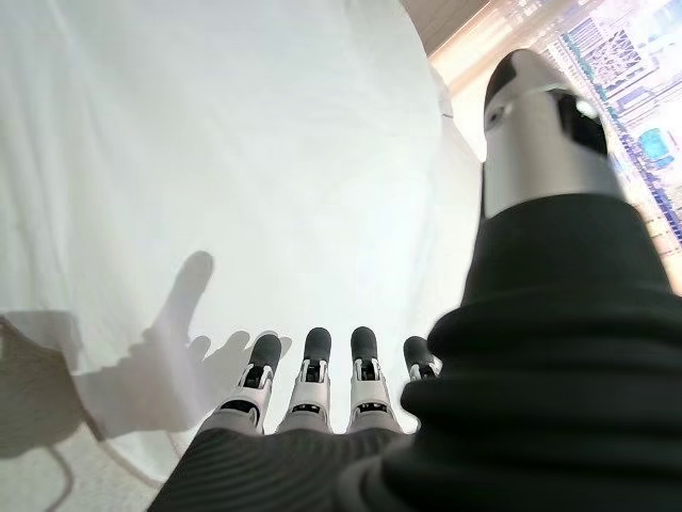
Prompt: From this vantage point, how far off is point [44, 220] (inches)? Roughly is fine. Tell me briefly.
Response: Point [44, 220] appears at a camera distance of 8 inches.

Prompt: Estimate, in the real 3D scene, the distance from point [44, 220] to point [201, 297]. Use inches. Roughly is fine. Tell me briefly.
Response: The 3D distance between point [44, 220] and point [201, 297] comes to 4 inches.

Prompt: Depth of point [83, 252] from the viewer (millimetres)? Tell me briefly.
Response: From the lens, point [83, 252] is about 205 millimetres away.

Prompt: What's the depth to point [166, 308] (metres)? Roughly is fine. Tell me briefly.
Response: From the viewpoint of this photo, point [166, 308] is 0.22 metres away.

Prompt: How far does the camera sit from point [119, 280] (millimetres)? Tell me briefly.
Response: Point [119, 280] is at a depth of 210 millimetres.

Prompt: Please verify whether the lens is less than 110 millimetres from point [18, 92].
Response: No.

